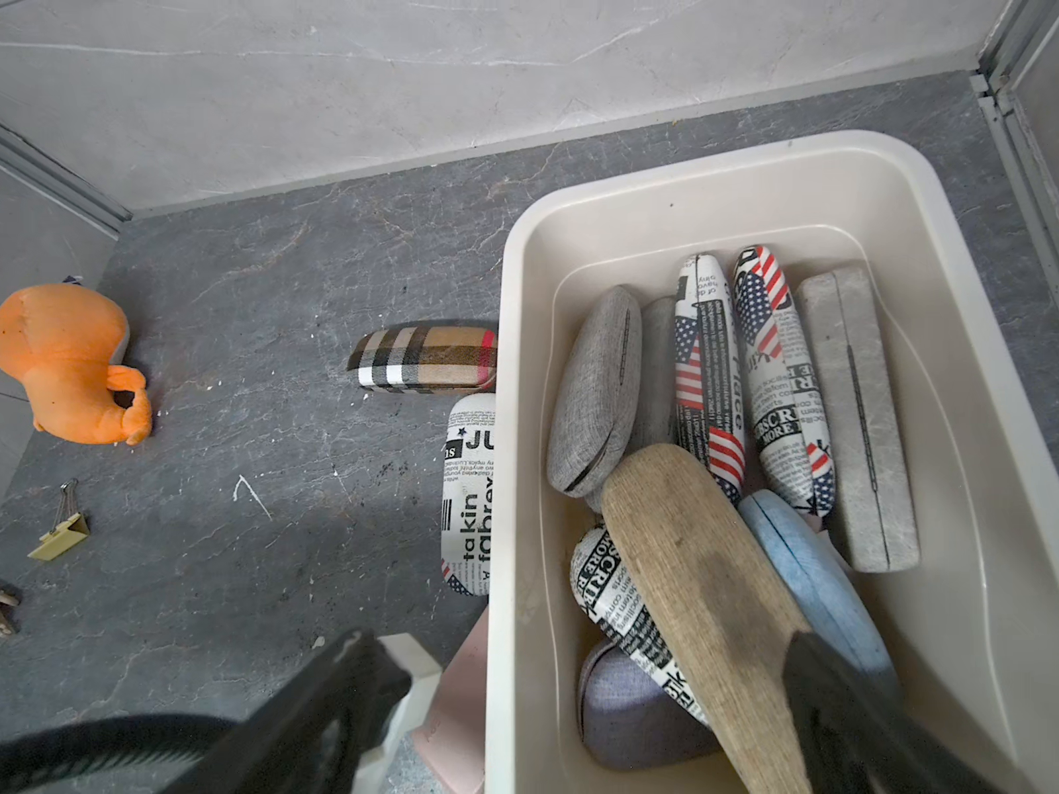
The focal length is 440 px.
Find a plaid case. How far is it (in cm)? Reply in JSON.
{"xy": [418, 356], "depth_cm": 42.2}
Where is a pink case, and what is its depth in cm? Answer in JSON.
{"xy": [449, 740], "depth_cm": 31.7}
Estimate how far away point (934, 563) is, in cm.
22.7
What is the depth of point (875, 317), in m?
0.247
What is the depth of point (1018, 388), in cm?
18.1
